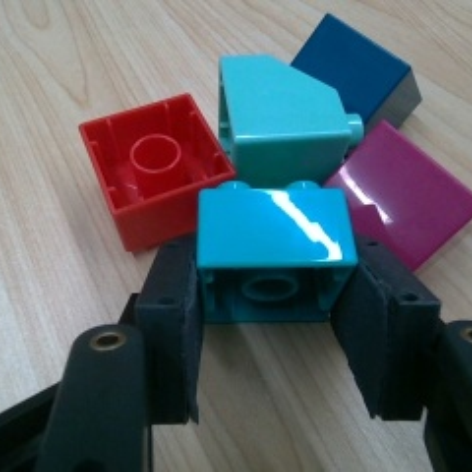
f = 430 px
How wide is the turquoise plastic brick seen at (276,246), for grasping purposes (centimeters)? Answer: 2.7
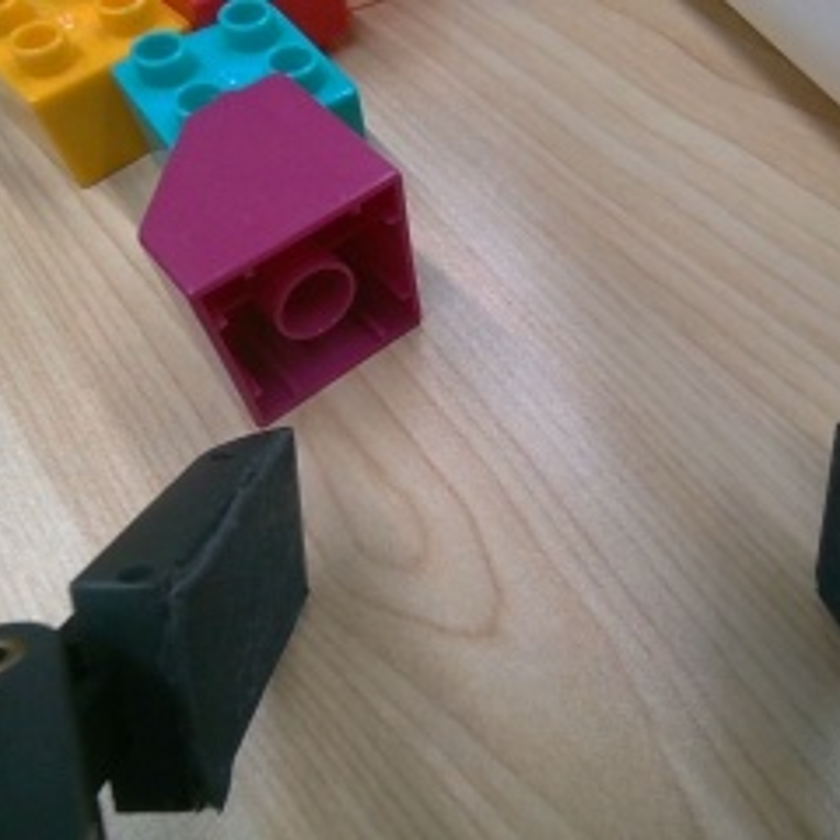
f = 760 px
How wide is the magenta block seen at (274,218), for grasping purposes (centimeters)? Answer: 3.0
